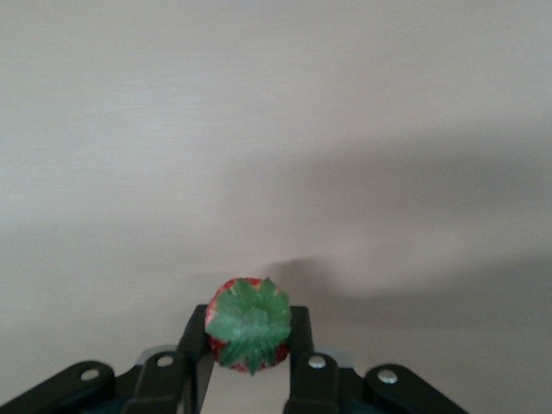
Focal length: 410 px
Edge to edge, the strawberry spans 2.7 centimetres.
